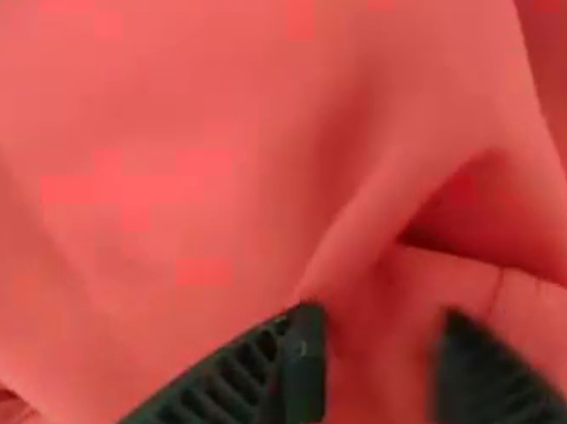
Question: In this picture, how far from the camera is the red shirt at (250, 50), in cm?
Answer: Roughly 13.1 cm.

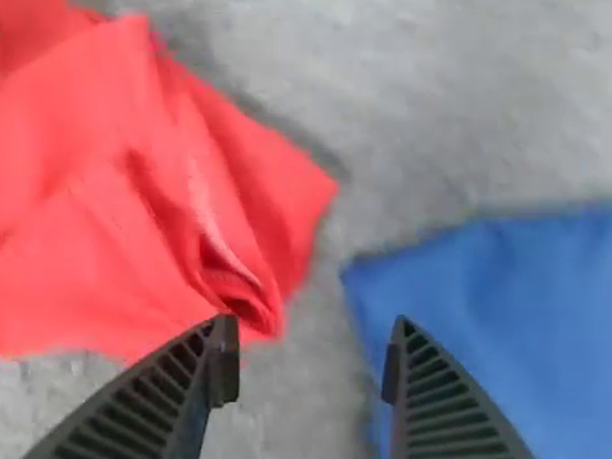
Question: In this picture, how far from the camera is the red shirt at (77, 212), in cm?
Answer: Roughly 21.8 cm.

